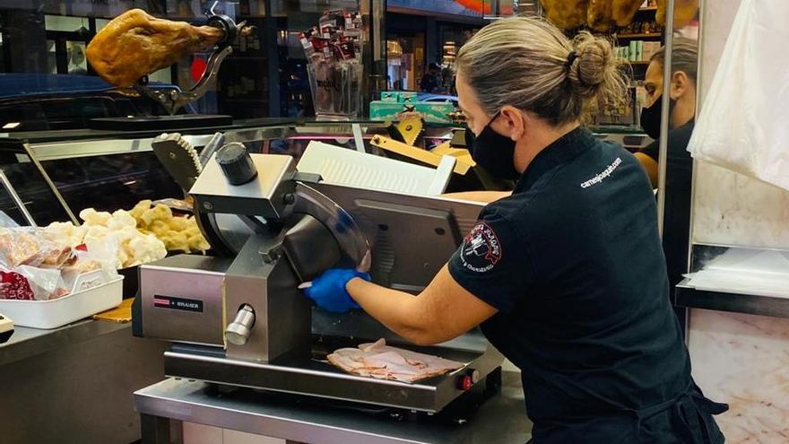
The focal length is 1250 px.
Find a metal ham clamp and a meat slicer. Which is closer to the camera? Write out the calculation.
Metal ham clamp: pixel (208, 74), depth ~ 322.7 cm
Meat slicer: pixel (292, 251), depth ~ 188.6 cm
Comparison: 188.6 < 322.7
Closer to the camera: meat slicer
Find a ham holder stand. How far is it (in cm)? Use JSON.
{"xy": [177, 95], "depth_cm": 314.4}
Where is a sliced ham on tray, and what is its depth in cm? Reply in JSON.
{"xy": [391, 363], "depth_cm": 190.2}
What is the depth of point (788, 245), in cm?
244.8
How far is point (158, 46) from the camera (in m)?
2.99
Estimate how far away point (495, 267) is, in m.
1.72
